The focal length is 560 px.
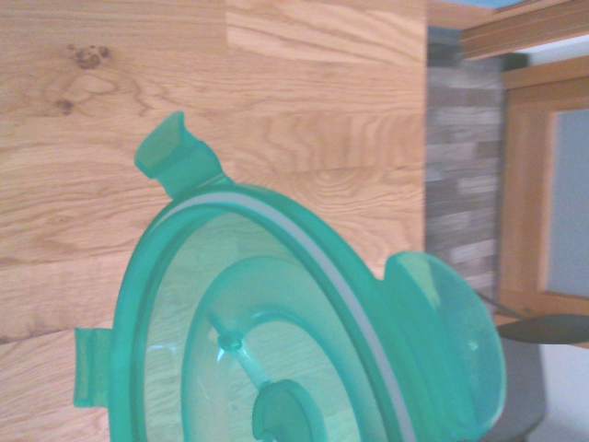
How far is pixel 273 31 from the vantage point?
19.83 inches

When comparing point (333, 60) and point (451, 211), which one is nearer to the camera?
point (333, 60)

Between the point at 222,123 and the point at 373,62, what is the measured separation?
0.192 metres

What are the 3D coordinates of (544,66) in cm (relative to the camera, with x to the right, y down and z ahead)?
(76.3, -47.6, 171.9)

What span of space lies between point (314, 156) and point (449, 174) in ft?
4.136

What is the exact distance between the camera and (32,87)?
15.31 inches

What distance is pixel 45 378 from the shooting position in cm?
41.1

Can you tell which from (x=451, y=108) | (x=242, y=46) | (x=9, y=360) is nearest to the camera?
(x=9, y=360)

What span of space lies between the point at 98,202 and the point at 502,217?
5.609 ft

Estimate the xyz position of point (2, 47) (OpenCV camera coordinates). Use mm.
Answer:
(-196, -117, 377)

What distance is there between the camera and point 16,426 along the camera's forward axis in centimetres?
40.1

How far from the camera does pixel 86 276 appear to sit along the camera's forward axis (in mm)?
421

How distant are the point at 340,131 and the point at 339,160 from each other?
0.030 metres

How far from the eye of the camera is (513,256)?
6.308 feet

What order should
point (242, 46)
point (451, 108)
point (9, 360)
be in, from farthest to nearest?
point (451, 108) → point (242, 46) → point (9, 360)

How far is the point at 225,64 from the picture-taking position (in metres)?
0.477

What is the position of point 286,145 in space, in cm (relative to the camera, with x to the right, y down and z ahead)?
(-0.7, -7.3, 52.3)

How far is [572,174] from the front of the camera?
1.723 m

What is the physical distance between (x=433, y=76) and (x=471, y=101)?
0.188 meters

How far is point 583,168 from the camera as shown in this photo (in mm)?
1698

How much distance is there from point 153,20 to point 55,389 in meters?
0.289

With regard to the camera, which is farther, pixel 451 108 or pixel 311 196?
pixel 451 108

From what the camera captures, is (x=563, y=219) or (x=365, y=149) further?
(x=563, y=219)
